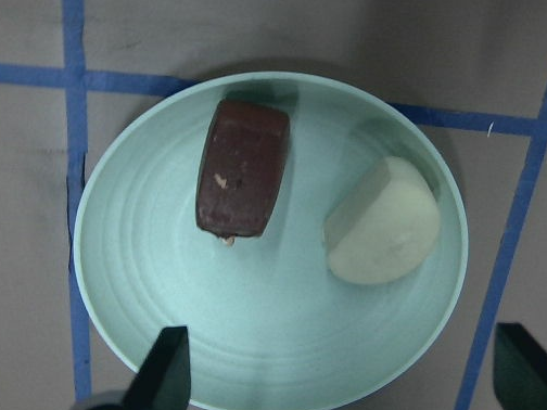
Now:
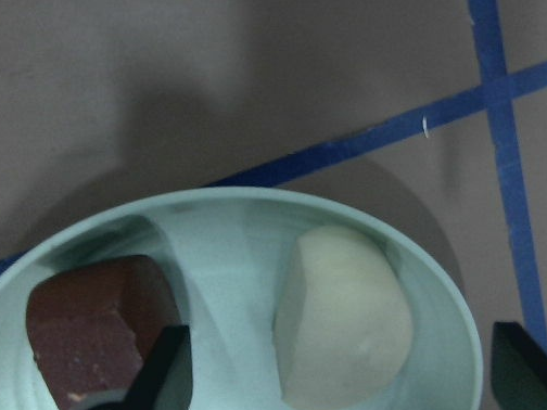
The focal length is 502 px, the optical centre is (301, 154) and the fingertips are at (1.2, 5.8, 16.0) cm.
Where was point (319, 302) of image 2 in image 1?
[394, 191]
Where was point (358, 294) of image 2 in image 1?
[420, 198]
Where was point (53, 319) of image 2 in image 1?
[237, 120]
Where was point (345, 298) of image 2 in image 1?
[411, 197]
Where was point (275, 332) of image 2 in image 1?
[328, 219]
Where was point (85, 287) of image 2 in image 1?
[260, 113]
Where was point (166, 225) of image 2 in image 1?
[304, 108]
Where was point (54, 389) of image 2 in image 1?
[209, 165]
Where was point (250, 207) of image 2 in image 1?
[362, 123]
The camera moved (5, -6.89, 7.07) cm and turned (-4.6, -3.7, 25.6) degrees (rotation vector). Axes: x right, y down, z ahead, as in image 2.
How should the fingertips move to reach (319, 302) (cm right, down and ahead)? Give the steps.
Match in image 1: (394, 191)
Lens distortion: small
With the camera's turn undone = (394, 191) rotated by (4.6, 3.7, -25.6) degrees = (425, 101)
Disparity in y = 101 - 302 = -201 px
Pixels from centre = 101 - 154 = -53 px
Depth = (focal length * move down - pixels from centre * move ahead) / disparity = (502 * (-6.89) - (-53) * 7.07) / (-201) = (-3458.78 - (-374.71)) / (-201) = -3084.07 / (-201) = 15.3 cm
Right of the camera = (x - centre x) * depth / focal length = (319 - 301) * 15.3 / 502 = 0.5 cm
Down from the camera = (y - centre y) * depth / focal length = (302 - 154) * 15.3 / 502 = 4.5 cm
From the fingertips = (right, down, depth) - fingertips = (0.5, 4.5, 15.3) - (1.2, 5.8, 16.0) = (-0.7, -1.3, -0.7) cm
If I closed now, would that point be between the fingertips? maybe
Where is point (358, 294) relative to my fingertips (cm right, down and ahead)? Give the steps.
Match in image 1: (420, 198)
Lens distortion: small
With the camera's turn undone = (420, 198) rotated by (4.6, 3.7, -25.6) degrees = (452, 95)
Disparity in y = 95 - 294 = -199 px
Pixels from centre = 95 - 154 = -59 px
Depth = (focal length * move down - pixels from centre * move ahead) / disparity = (502 * (-6.89) - (-59) * 7.07) / (-199) = (-3458.78 - (-417.13)) / (-199) = -3041.65 / (-199) = 15.3 cm
Right of the camera = (x - centre x) * depth / focal length = (358 - 301) * 15.3 / 502 = 1.7 cm
Down from the camera = (y - centre y) * depth / focal length = (294 - 154) * 15.3 / 502 = 4.3 cm
From the fingertips = (right, down, depth) - fingertips = (1.7, 4.3, 15.3) - (1.2, 5.8, 16.0) = (0.5, -1.5, -0.7) cm
If I closed now, would that point be between the fingertips? maybe
